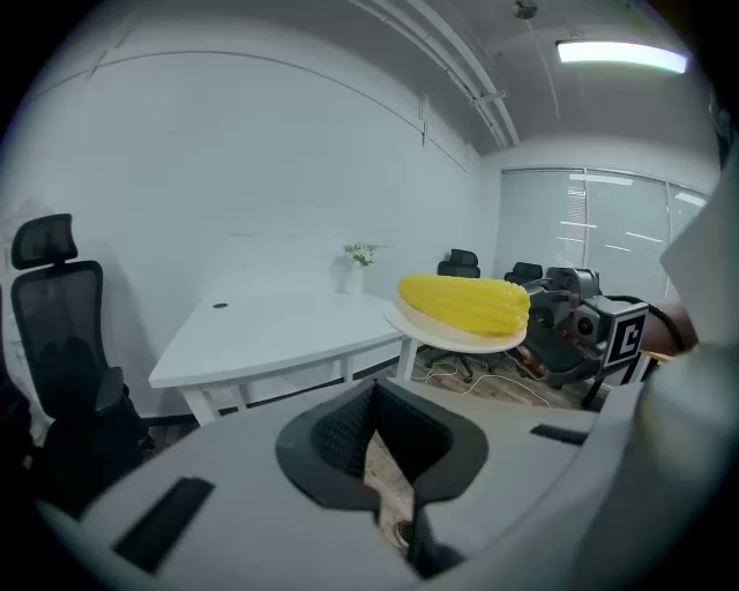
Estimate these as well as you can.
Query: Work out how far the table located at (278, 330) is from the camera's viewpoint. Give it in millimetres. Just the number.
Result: 518
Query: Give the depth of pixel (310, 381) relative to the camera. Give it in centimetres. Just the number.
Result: 117.6
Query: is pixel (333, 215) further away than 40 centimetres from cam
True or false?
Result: true
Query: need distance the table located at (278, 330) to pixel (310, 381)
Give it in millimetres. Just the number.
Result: 858
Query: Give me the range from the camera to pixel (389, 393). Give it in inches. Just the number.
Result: 3.5
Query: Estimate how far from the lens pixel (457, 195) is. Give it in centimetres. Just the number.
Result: 177.1
